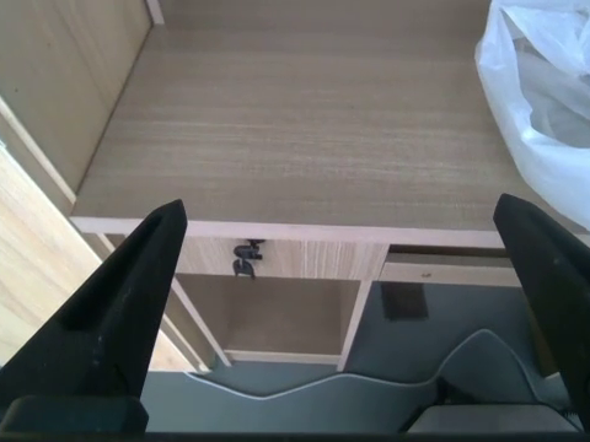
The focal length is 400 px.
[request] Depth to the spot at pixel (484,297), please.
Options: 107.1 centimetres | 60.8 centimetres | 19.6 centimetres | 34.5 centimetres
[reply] 107.1 centimetres
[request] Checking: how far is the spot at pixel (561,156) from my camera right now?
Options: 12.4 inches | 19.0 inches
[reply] 12.4 inches
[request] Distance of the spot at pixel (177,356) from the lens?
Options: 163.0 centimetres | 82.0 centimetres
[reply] 82.0 centimetres
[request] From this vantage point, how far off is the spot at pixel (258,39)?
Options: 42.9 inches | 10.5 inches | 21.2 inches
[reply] 21.2 inches
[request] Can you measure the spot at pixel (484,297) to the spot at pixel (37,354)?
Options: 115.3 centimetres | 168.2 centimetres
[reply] 115.3 centimetres
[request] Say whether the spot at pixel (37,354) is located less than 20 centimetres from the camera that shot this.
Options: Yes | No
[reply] Yes
